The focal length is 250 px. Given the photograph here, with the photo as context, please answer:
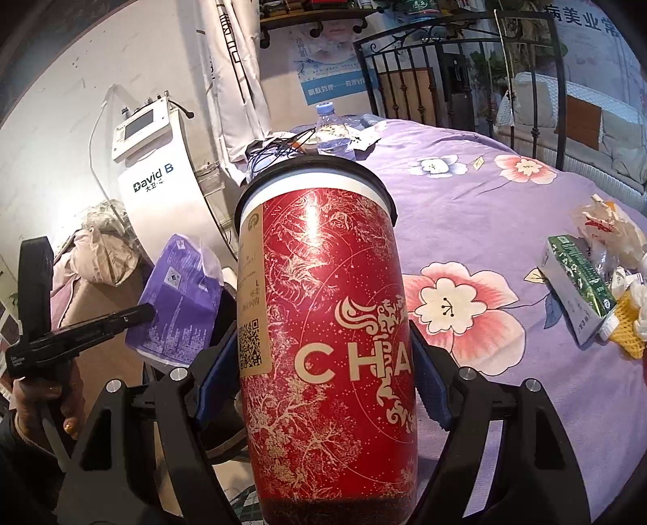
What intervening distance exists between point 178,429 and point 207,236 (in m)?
1.030

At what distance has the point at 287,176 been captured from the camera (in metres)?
0.105

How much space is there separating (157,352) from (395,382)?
0.810 ft

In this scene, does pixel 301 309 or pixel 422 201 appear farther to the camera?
pixel 422 201

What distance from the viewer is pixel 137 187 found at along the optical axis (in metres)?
0.780

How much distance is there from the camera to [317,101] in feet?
4.266

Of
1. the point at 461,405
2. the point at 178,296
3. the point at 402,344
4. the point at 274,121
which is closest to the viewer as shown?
the point at 461,405

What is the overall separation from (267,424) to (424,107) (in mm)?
1410

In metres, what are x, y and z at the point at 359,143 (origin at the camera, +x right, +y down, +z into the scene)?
(0.095, -0.321, 0.624)

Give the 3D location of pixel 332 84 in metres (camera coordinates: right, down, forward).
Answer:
(0.049, -1.103, 1.270)

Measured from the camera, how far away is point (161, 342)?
21.4cm

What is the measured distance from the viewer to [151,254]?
87.9 centimetres

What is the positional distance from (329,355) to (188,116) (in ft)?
4.257

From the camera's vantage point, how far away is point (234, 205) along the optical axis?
141.0cm

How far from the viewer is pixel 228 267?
110.8 cm

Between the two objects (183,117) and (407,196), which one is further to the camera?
(183,117)

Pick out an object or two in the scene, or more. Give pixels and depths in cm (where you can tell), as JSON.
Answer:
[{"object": "green carton", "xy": [578, 283]}, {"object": "tall red paper cup", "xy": [328, 347], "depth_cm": 7.2}]

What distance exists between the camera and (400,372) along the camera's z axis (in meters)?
0.077
